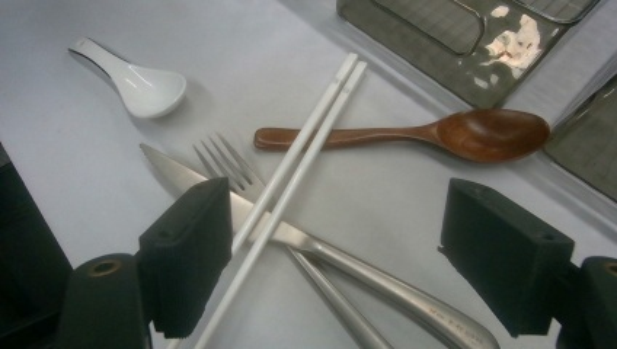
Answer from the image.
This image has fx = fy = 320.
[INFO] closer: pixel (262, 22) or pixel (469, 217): Pixel (469, 217).
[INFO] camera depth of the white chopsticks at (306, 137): 20.7 centimeters.
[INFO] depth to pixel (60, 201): 20.4 centimeters.
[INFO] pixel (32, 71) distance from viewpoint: 25.1 centimeters.
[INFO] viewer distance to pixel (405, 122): 21.8 centimeters.
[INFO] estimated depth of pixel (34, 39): 26.6 centimeters.
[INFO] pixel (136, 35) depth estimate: 26.3 centimeters.
